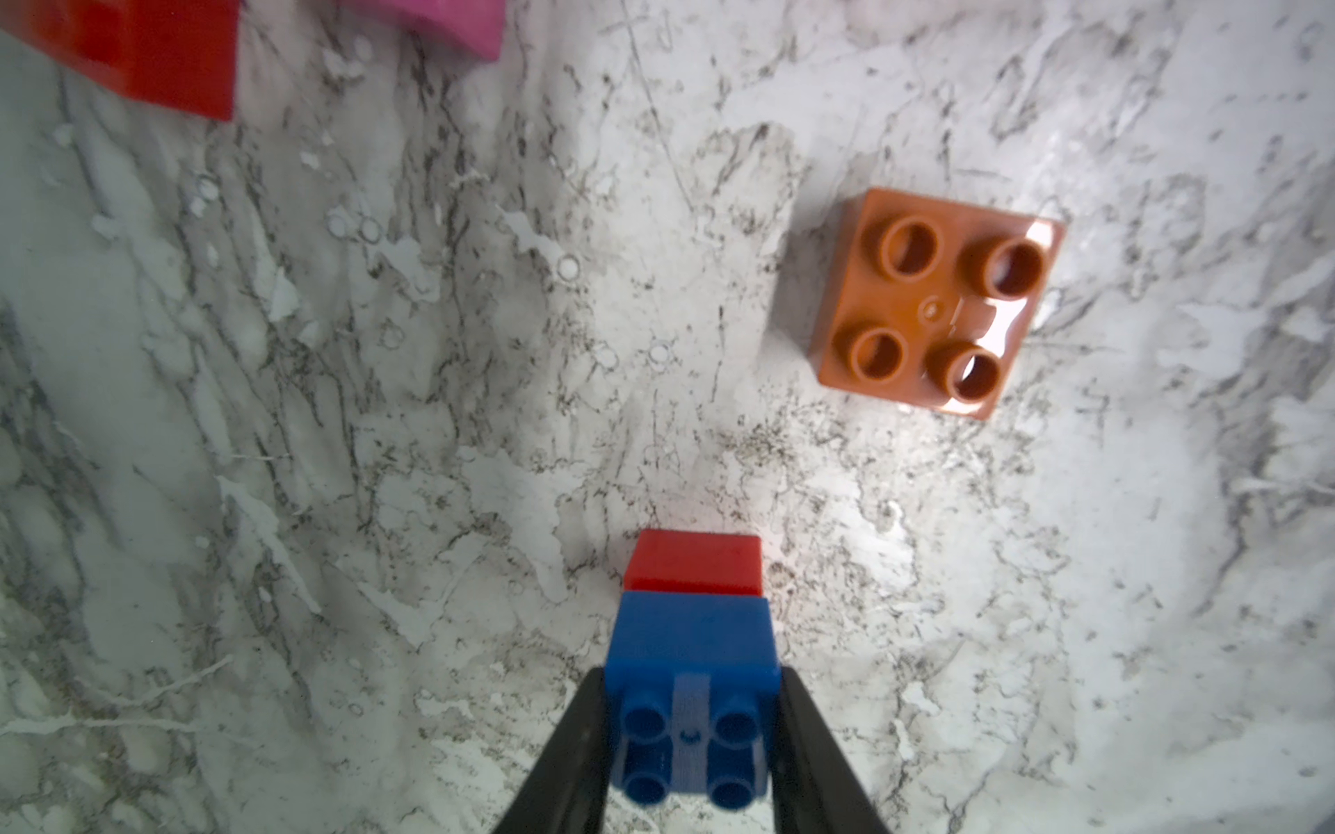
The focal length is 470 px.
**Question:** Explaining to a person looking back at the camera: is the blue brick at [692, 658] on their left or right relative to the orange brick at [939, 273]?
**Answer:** right

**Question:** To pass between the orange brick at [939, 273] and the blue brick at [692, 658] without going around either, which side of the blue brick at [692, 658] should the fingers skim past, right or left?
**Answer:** right

